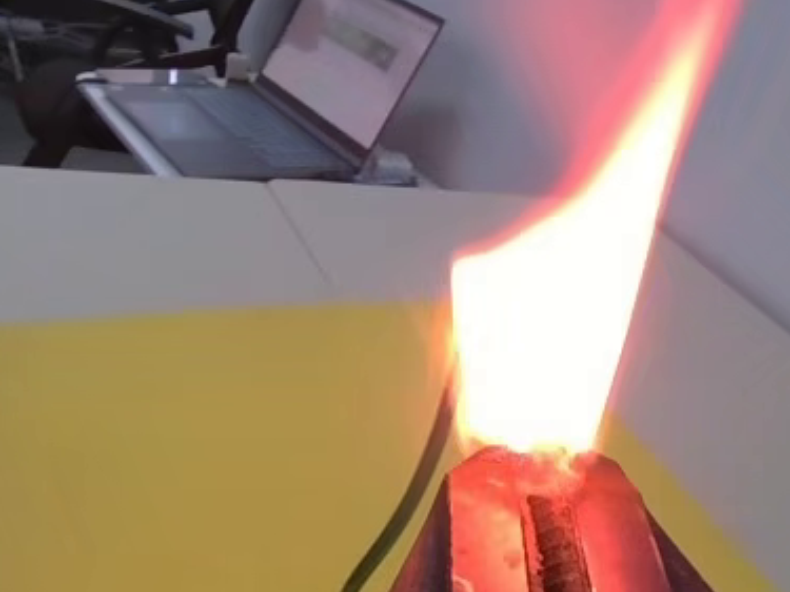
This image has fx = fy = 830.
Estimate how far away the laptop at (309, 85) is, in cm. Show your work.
Real span: about 38.3 cm
Opposite edges: (174, 165), (432, 14)
Span in the image = sqrt((432 - 174)^2 + (165 - 14)^2) = 299 px
Distance = focal length * real span / span in the image = 830 * 38.3 / 299 = 106.3 cm
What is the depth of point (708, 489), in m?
0.461
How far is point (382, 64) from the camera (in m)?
1.088
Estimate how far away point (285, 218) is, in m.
0.603
